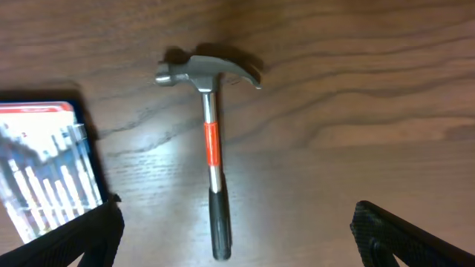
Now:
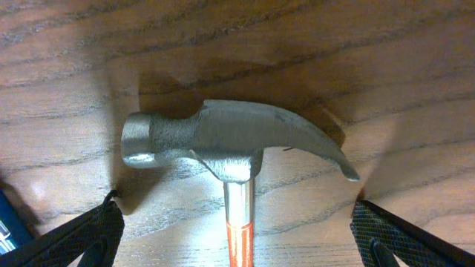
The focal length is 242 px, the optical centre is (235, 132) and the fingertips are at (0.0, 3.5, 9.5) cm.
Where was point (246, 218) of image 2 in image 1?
[213, 118]
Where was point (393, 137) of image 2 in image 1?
[284, 76]
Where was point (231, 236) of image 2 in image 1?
[206, 131]
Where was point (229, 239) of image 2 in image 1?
[205, 134]
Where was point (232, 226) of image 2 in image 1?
[206, 123]
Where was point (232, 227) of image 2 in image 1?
[206, 124]
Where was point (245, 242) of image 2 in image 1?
[213, 134]
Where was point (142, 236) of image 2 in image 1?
[157, 147]
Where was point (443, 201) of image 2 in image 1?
[321, 116]
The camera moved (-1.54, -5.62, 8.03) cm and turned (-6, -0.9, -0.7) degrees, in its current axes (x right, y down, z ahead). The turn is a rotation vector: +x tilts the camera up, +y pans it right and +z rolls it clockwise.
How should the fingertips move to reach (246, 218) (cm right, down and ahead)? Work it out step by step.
Match in image 1: (213, 118)
Lens distortion: small
Corrected for the turn = (213, 118) rotated by (6, 0.9, 0.7) degrees = (217, 92)
Disparity in y = 92 - 218 = -126 px
Pixels from centre = 92 - 132 = -40 px
Depth = (focal length * move down - pixels from centre * move ahead) / disparity = (242 * (-5.62) - (-40) * 8.03) / (-126) = (-1360.04 - (-321.2)) / (-126) = -1038.84 / (-126) = 8.2 cm
Right of the camera = (x - centre x) * depth / focal length = (246 - 235) * 8.2 / 242 = 0.4 cm
Down from the camera = (y - centre y) * depth / focal length = (218 - 132) * 8.2 / 242 = 2.9 cm
From the fingertips = (right, down, depth) - fingertips = (0.4, 2.9, 8.2) - (0.0, 3.5, 9.5) = (0.4, -0.6, -1.3) cm
Between the fingers? yes
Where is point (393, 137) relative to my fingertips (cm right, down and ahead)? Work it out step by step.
Match in image 1: (284, 76)
Lens distortion: small
Corrected for the turn = (284, 76) rotated by (6, 0.9, 0.7) degrees = (290, 49)
Disparity in x = 290 - 393 = -103 px
Pixels from centre = 290 - 235 = 55 px
Depth = (focal length * move right - pixels from centre * move ahead) / disparity = (242 * (-1.54) - 55 * 8.03) / (-103) = (-372.68 - 441.65) / (-103) = -814.33 / (-103) = 7.9 cm
Right of the camera = (x - centre x) * depth / focal length = (393 - 235) * 7.9 / 242 = 5.2 cm
Down from the camera = (y - centre y) * depth / focal length = (137 - 132) * 7.9 / 242 = 0.2 cm
From the fingertips = (right, down, depth) - fingertips = (5.2, 0.2, 7.9) - (0.0, 3.5, 9.5) = (5.2, -3.3, -1.6) cm
Between the fingers? no
